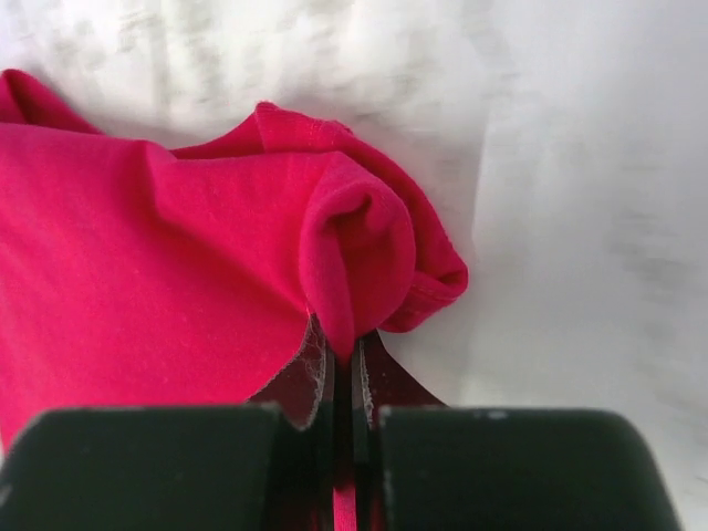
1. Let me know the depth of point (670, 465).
11.7 centimetres
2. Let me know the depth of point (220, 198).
14.3 centimetres
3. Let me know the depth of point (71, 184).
17.0 centimetres
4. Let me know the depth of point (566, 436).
3.3 centimetres
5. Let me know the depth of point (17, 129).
18.0 centimetres
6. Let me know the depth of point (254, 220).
14.0 centimetres
